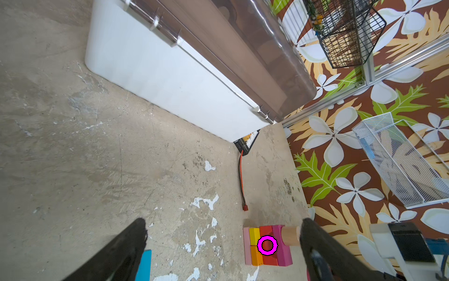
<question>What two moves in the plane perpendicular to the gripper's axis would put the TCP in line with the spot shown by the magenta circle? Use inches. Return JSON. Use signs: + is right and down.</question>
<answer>{"right_in": 3.4, "down_in": 8.6}</answer>
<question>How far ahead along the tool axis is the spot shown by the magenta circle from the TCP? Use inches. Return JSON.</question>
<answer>{"value_in": 4.8}</answer>
